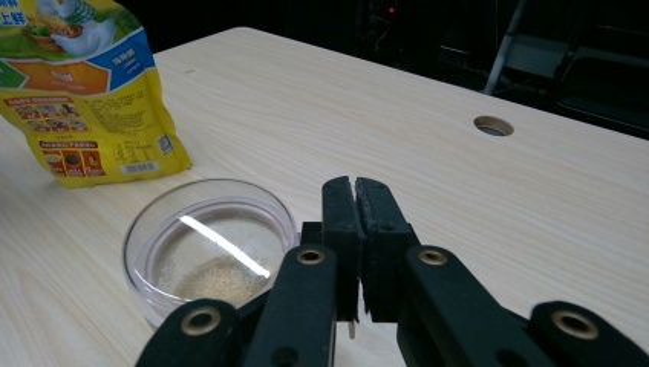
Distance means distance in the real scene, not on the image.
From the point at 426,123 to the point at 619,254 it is 23.7 centimetres.
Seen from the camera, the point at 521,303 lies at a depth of 24.7 centimetres.
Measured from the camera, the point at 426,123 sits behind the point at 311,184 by 9.3 centimetres.
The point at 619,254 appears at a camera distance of 28.3 centimetres.
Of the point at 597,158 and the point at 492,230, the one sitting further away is the point at 597,158.
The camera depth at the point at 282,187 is 33.4 centimetres.
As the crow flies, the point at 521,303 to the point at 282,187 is 22.5 centimetres.
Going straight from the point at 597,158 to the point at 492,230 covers 20.2 centimetres.
